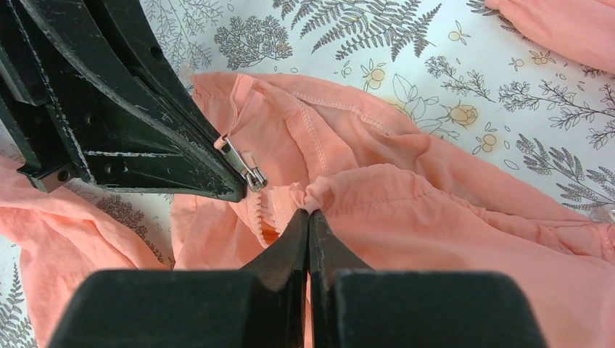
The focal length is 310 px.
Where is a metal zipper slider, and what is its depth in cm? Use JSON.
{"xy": [250, 172], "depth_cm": 16.3}
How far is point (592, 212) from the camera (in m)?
0.209
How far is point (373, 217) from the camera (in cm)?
16.4
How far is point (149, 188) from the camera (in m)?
0.168
